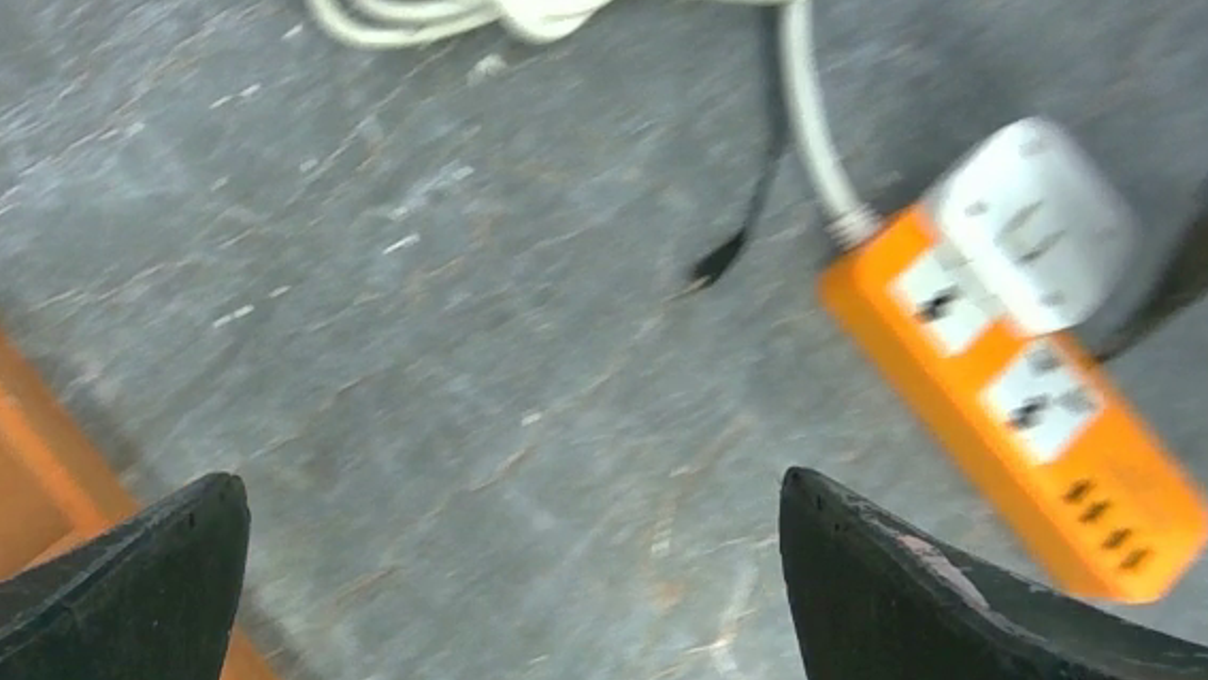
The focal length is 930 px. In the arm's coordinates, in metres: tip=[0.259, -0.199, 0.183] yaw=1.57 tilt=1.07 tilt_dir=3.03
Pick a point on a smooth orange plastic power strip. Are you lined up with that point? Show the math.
Smooth orange plastic power strip: pixel (1113, 519)
Spot straight below the gripper: (419, 521)
Gap right in the image ≈ 0.238 m
Gap up in the image ≈ -0.001 m
Image right, in the arm's axes = (cos(yaw), sin(yaw)) = (cos(1.57), sin(1.57)) = (0.001, 1.000)
Image up, in the arm's axes = (-sin(yaw), cos(yaw)) = (-1.000, 0.001)
Move = gap right * image right + gap up * image up = 0.238 * (0.001, 1.000) + (-0.001) * (-1.000, 0.001) = (0.001, 0.238) m
Goal = tip + move = (0.259, -0.199) + (0.001, 0.238) = (0.260, 0.039) m
Length of the move = sqrt(0.001^2 + 0.238^2) = 0.238 m
Lined up (within 0.02 m)? 0.238 >= 0.02, so no
